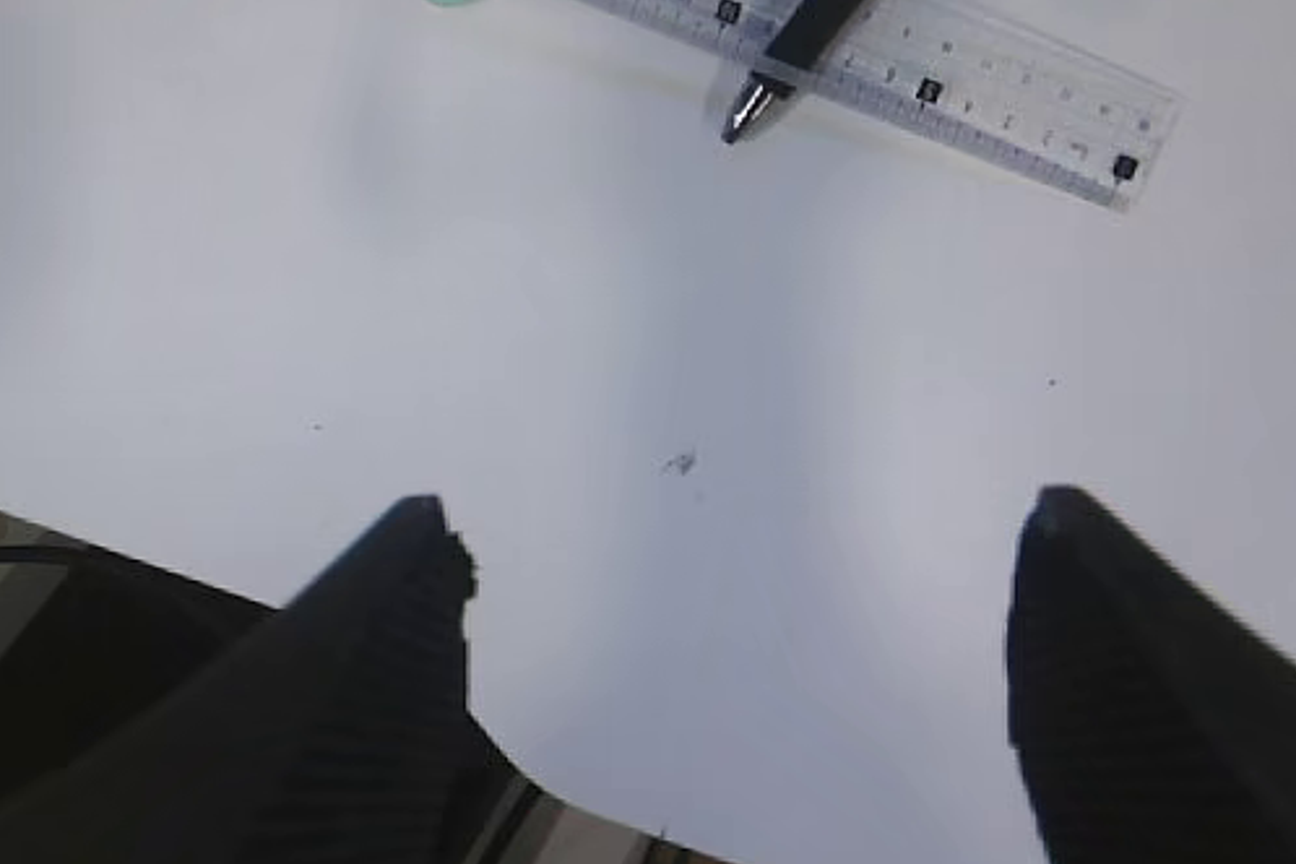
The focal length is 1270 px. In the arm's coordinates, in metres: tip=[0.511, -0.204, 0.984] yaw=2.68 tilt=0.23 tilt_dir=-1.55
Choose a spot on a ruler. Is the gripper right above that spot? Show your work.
Ruler: at (852, 24)
Where the gripper would land: (796, 188)
Offset right in the image ≈ 0.013 m
Offset up in the image ≈ 0.039 m
Image right, in the arm's axes = (cos(yaw), sin(yaw)) = (cos(2.68), sin(2.68)) = (-0.895, 0.445)
Image up, in the arm's axes = (-sin(yaw), cos(yaw)) = (-0.445, -0.895)
Move = offset right × image right + offset up × image up = 0.013 × (-0.895, 0.445) + 0.039 × (-0.445, -0.895) = (-0.029, -0.029) m
Target = tip + move = (0.511, -0.204) + (-0.029, -0.029) = (0.482, -0.233) m
Length of the move = √((-0.029)² + (-0.029)²) = 0.041 m
Lined up (within 0.02 m)? 0.041 ≥ 0.02, so no
